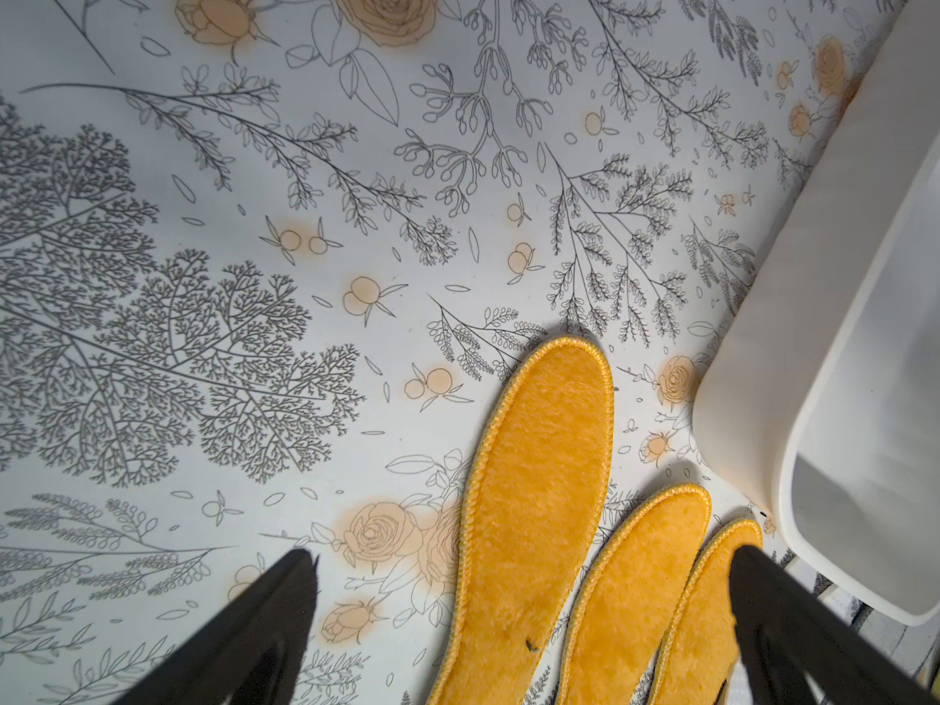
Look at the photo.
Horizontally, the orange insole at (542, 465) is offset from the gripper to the right.
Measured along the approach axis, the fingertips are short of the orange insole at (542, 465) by 95 mm.
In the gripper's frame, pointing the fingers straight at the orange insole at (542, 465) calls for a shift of 12 mm to the right and 64 mm down.
